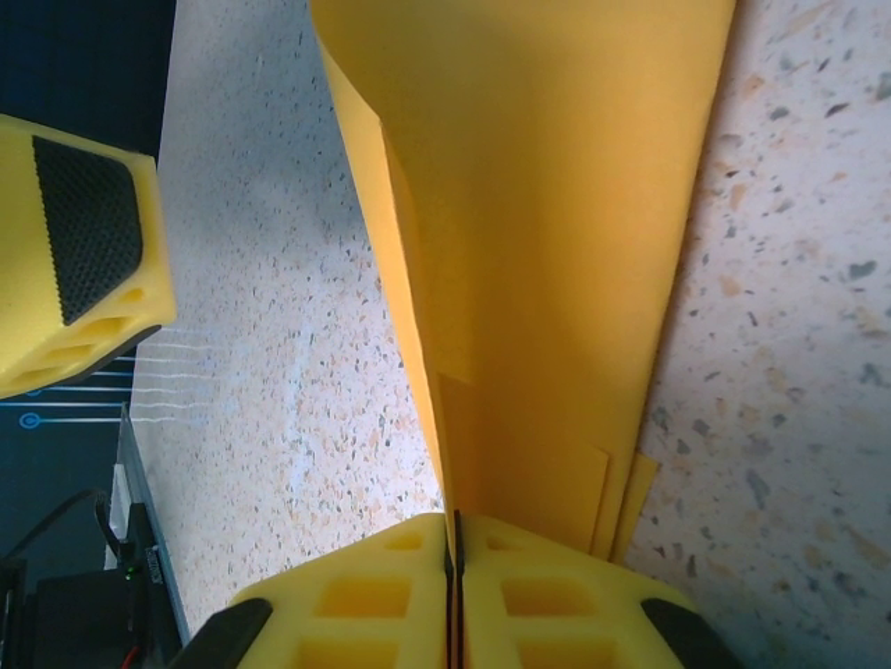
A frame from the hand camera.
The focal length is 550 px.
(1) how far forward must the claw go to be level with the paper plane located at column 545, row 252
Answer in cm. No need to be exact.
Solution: About 2 cm.
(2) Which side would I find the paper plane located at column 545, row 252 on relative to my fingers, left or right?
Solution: I'm going with right.
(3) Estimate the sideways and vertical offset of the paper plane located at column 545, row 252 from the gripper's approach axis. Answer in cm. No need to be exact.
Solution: Move the gripper 1 cm right and 5 cm up.
